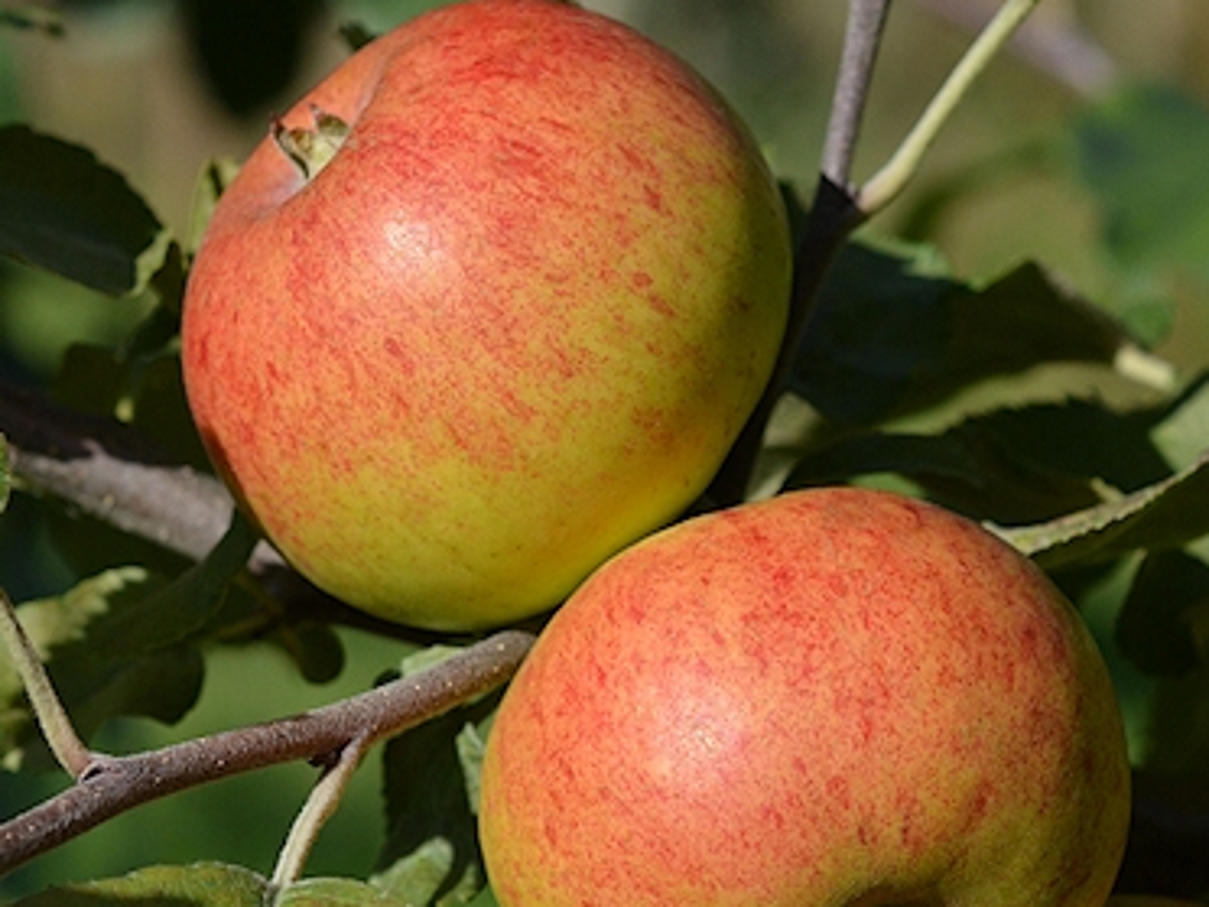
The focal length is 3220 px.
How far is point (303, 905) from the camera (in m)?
0.360
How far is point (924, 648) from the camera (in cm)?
34.4
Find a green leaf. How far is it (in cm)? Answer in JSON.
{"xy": [934, 333], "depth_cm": 43.1}
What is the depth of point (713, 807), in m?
0.342
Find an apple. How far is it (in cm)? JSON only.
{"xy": [807, 788], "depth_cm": 34.1}
